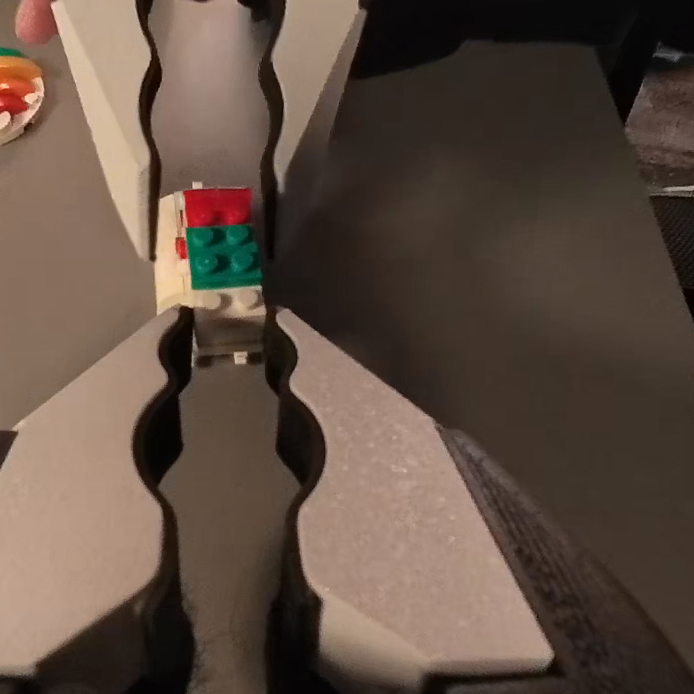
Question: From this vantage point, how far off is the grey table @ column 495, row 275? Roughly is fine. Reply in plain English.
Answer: In camera coordinates, the grey table @ column 495, row 275 has a depth of 24 centimeters.

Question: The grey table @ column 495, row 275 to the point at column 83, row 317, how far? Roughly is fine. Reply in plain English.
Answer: The segment joining the grey table @ column 495, row 275 and the point at column 83, row 317 has a length of 14 centimeters.

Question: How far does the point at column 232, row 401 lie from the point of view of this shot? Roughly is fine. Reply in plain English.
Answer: From the lens, the point at column 232, row 401 is about 18 centimeters away.

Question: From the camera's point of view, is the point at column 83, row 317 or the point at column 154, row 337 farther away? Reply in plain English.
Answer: Between the point at column 154, row 337 and the point at column 83, row 317, the object deeper in the scene is the point at column 83, row 317.

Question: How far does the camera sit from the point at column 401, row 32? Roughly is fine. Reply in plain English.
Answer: From where the picture was taken, the point at column 401, row 32 is about 29 centimeters away.

